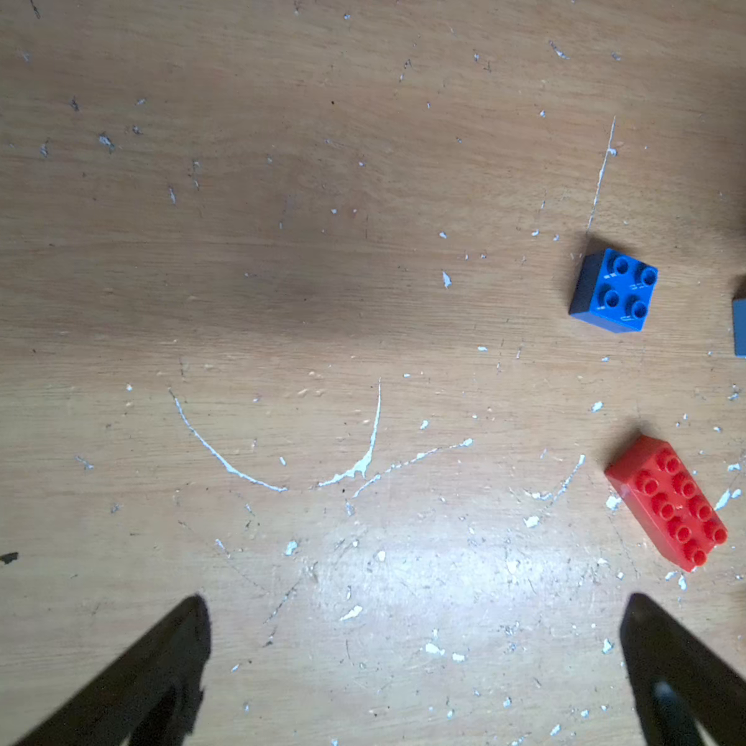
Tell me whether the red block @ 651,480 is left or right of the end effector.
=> Pretty sure it's right.
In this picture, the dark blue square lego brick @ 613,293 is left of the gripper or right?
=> Hmm, right.
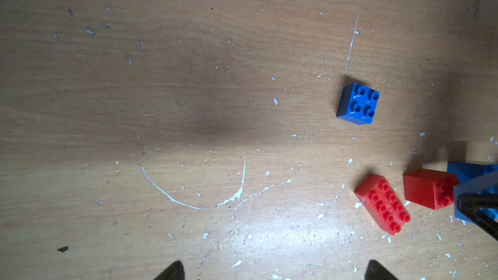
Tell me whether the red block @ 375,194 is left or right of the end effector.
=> Pretty sure it's right.
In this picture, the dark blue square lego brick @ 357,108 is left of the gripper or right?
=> Hmm, right.
